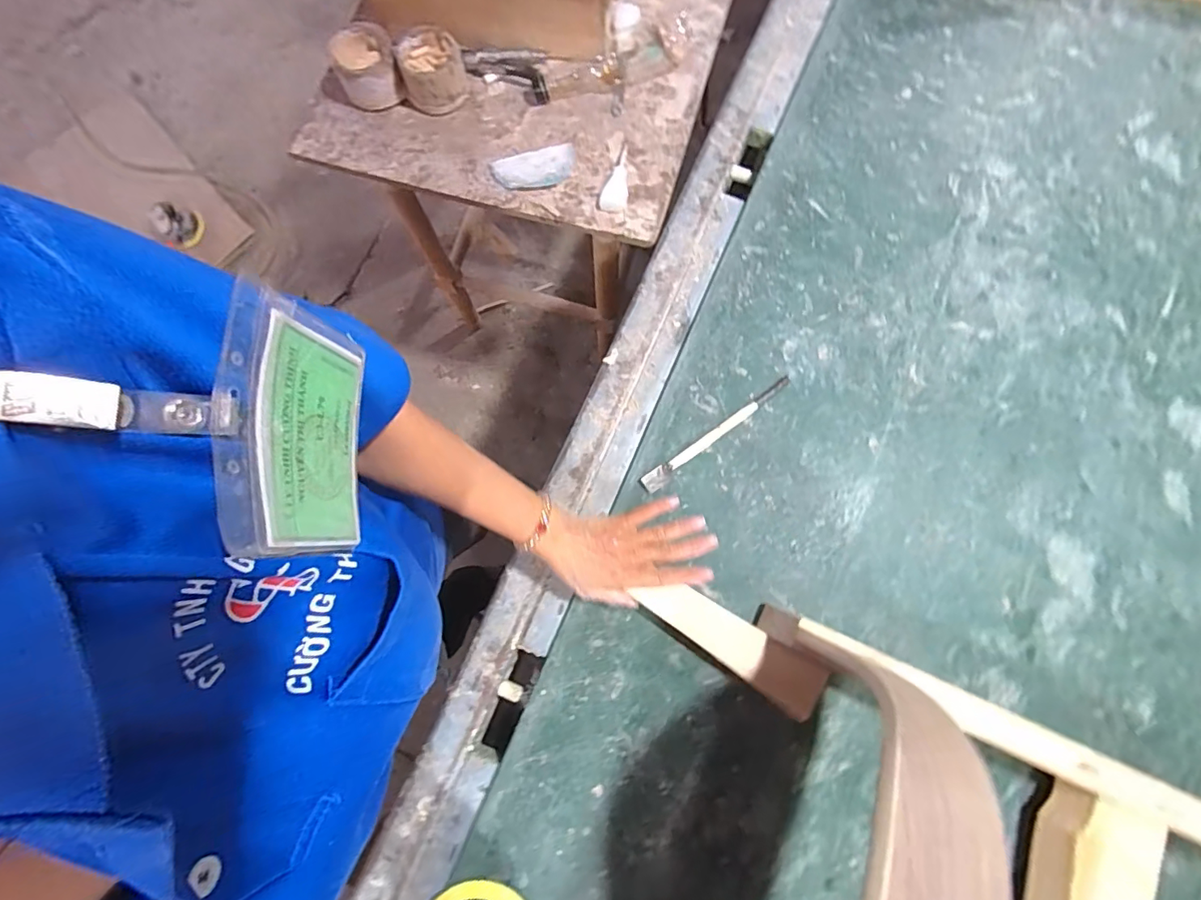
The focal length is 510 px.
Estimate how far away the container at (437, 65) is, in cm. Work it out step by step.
Edge pixels: (420, 27), (444, 115)
Real size across the view ≈ 12.4 cm
Size in the image = sqrt((444 - 420)^2 + (115 - 27)^2) = 91 px
Distance from the camera = focal length * real size / size in the image = 510 * 12.4 / 91 = 69.5 cm
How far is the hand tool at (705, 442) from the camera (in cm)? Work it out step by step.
Edge pixels: (642, 486), (789, 382)
Real size across the view ≈ 20.4 cm
Size in the image = sqrt((789 - 642)^2 + (486 - 382)^2) = 180 px
Distance from the camera = focal length * real size / size in the image = 510 * 20.4 / 180 = 57.8 cm
